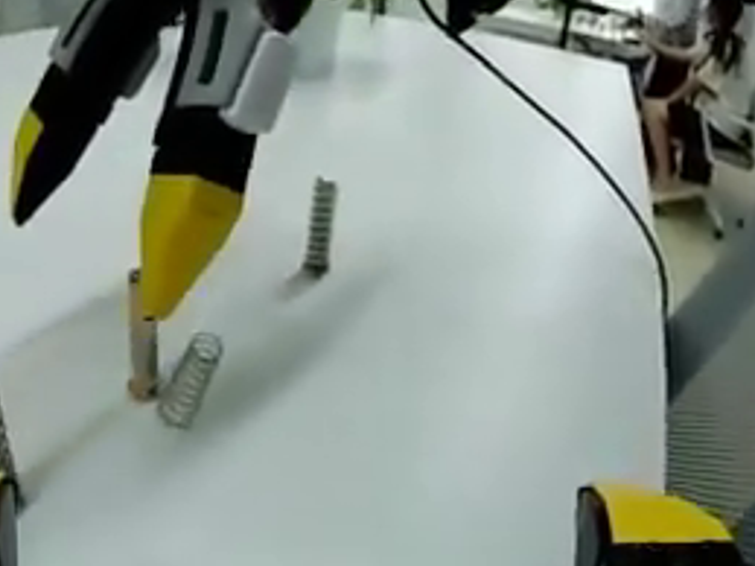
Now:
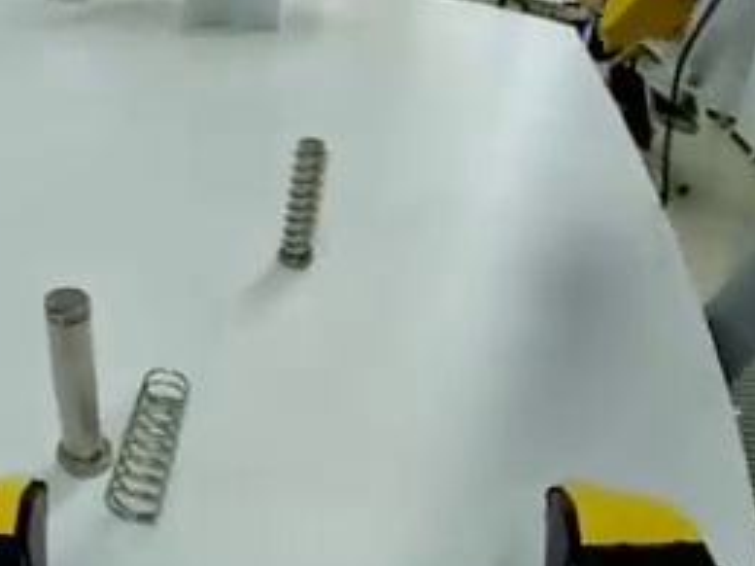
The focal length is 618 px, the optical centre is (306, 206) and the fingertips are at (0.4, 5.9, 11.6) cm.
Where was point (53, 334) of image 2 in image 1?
[133, 296]
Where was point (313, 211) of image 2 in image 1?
[328, 231]
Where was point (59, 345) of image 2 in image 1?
[131, 300]
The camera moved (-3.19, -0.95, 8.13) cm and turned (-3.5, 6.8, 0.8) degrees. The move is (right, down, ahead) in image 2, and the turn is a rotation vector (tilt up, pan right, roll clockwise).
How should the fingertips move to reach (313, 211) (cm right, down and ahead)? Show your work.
In image 1: (328, 231)
Lens distortion: small
Without the rotation = (328, 231) rotated by (3.5, -6.8, -0.8) degrees = (255, 193)
Parallax in x = 255 − 313 = -58 px
Pixels from centre = 255 − 306 = -51 px
Depth = (focal length × move right − pixels from centre × move ahead) / parallax = (618 × (-3.19) − (-51) × 8.13) / (-58) = (-1971.42 − (-414.63)) / (-58) = -1556.79 / (-58) = 26.8 cm
Right of the camera = (x − centre x) × depth / focal length = (313 − 306) × 26.8 / 618 = 0.3 cm
Down from the camera = (y − centre y) × depth / focal length = (211 − 206) × 26.8 / 618 = 0.2 cm
Offset = (right, down, depth) − fingertips = (0.3, 0.2, 26.8) − (0.4, 5.9, 11.6) = (-0.1, -5.7, 15.2) cm
If I closed now, would that point be between the fingertips? no
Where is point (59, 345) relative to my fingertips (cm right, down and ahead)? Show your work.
In image 1: (131, 300)
Lens distortion: large, but it mostly cancels out here
Without the rotation = (131, 300) rotated by (3.5, -6.8, -0.8) degrees = (51, 268)
Parallax in y = 268 − 345 = -77 px
Pixels from centre = 268 − 206 = 62 px
Depth = (focal length × move down − pixels from centre × move ahead) / parallax = (618 × (-0.95) − 62 × 8.13) / (-77) = (-587.1 − 504.06) / (-77) = -1091.16 / (-77) = 14.2 cm
Right of the camera ≈ -6.1 cm
Down from the camera ≈ 3.5 cm
Offset = (right, down, depth) − fingertips = (-6.1, 3.5, 14.2) − (0.4, 5.9, 11.6) = (-6.5, -2.4, 2.6) cm
If I closed now, would that point be between the fingertips? no
